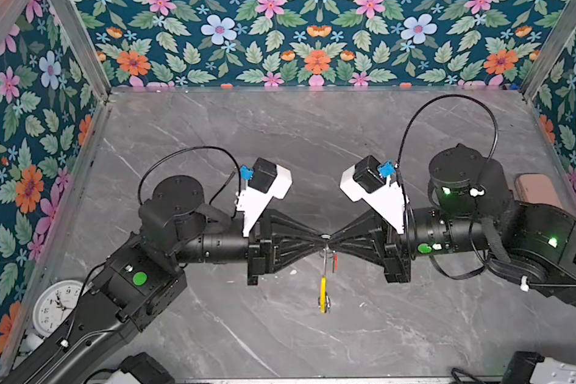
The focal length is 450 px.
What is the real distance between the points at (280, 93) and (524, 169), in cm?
64.1
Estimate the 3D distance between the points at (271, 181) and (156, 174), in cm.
61.0
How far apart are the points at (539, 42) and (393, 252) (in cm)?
90.8
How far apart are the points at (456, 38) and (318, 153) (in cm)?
46.4
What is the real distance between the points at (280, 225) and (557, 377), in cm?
44.1
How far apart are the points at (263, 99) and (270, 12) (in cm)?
23.7
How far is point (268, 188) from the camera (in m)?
0.539
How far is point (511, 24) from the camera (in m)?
1.116
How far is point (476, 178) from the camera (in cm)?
44.3
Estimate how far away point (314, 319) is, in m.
0.855
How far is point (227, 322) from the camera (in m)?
0.850
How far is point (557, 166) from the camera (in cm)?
113.4
